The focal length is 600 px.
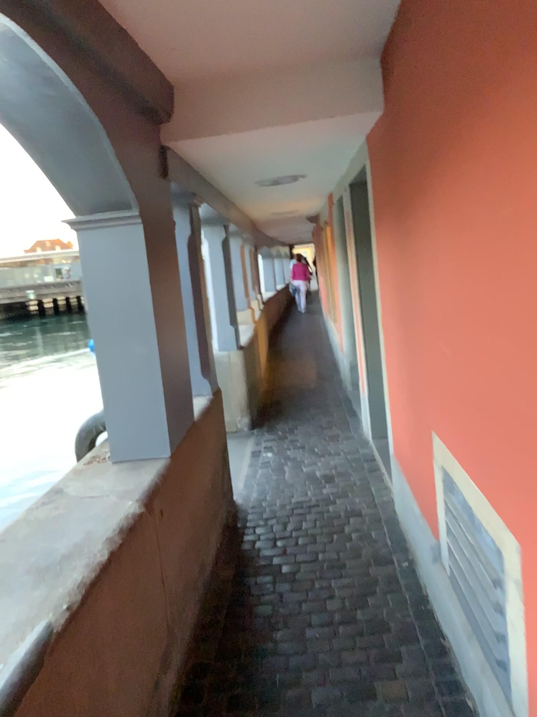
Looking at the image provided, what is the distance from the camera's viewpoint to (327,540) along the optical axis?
122 inches

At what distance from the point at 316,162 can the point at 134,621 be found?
3016 millimetres

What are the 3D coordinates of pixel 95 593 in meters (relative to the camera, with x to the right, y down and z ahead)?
(-0.44, 0.62, 1.52)

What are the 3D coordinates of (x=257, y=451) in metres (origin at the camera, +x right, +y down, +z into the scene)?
(-0.08, 0.79, 4.73)

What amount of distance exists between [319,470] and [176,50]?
2800 mm

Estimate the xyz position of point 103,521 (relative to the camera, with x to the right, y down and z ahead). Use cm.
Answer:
(-49, 51, 181)

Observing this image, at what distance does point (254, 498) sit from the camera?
378cm

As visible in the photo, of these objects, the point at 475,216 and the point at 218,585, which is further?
the point at 218,585

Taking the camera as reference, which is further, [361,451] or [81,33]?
[361,451]

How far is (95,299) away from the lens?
2.30 meters

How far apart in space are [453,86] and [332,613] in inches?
78.0

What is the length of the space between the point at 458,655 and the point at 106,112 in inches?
81.8

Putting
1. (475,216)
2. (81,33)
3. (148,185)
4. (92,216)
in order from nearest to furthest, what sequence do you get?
(475,216) → (81,33) → (92,216) → (148,185)

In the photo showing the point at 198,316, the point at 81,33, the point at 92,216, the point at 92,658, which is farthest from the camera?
the point at 198,316

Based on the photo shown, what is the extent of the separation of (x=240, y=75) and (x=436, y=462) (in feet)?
5.75

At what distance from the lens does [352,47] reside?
2348 mm

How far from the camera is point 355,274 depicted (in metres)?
4.57

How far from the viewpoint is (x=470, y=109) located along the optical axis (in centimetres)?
131

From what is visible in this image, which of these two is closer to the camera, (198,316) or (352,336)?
(198,316)

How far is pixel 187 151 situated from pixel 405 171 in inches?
43.7

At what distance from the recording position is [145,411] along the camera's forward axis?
2377 millimetres

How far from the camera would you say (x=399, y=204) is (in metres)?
2.21

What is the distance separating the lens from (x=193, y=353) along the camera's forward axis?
339 cm
